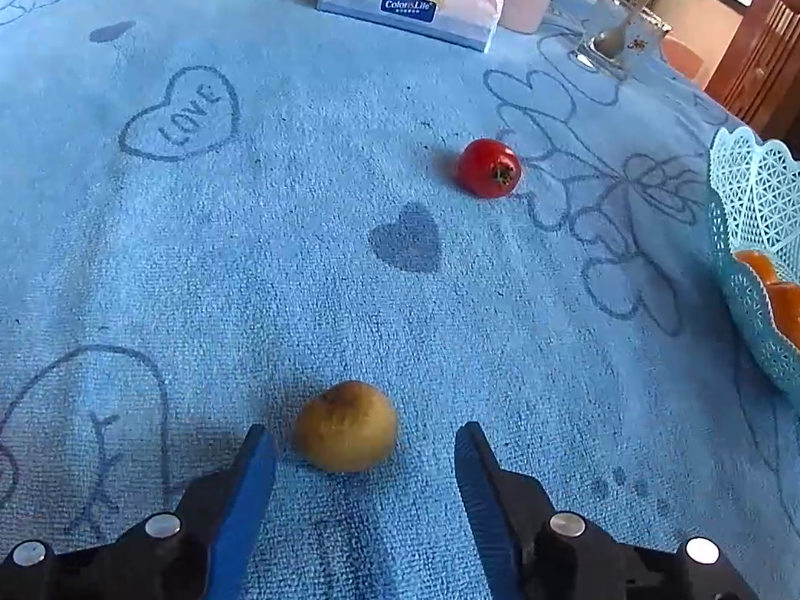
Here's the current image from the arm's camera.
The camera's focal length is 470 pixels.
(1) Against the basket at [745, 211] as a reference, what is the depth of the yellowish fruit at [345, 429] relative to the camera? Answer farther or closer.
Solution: closer
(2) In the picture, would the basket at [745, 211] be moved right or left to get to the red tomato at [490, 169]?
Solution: left
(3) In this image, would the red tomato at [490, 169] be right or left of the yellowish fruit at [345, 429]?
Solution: right
